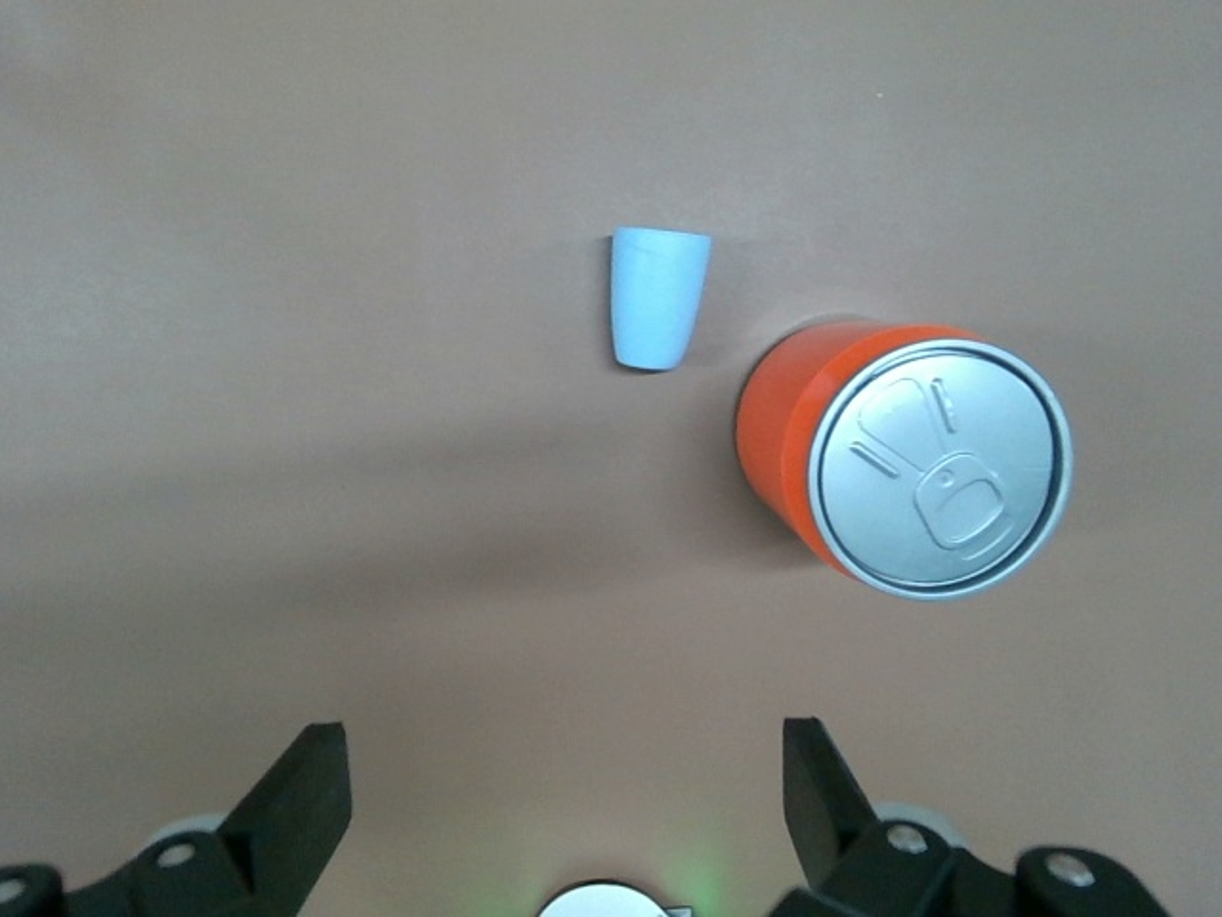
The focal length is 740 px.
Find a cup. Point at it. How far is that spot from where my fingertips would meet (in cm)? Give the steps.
Where the fingertips would meet: at (567, 730), depth ≈ 16.4 cm
Cup: at (655, 298), depth ≈ 57.4 cm
Ahead = object depth - fingertip depth = 57.4 - 16.4 = 41.0 cm
Right of the fingertips ≈ 4.2 cm
Down from the fingertips ≈ -18.6 cm
Total distance = sqrt(ahead^2 + right^2 + down^2) = sqrt(41.0^2 + 4.2^2 + (-18.6)^2) = 45.2 cm
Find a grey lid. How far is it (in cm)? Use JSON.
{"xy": [936, 467], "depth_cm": 45.1}
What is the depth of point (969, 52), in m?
0.592
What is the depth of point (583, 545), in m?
0.670
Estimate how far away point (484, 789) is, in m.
0.718
